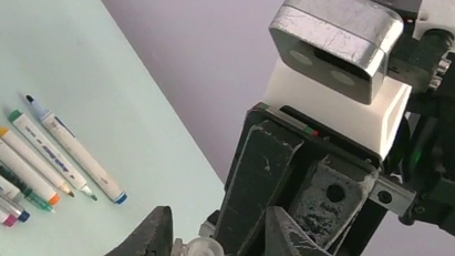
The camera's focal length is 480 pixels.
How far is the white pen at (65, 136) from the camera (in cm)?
46.7
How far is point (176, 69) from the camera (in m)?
0.712
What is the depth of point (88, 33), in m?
0.593
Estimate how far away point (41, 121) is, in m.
0.456
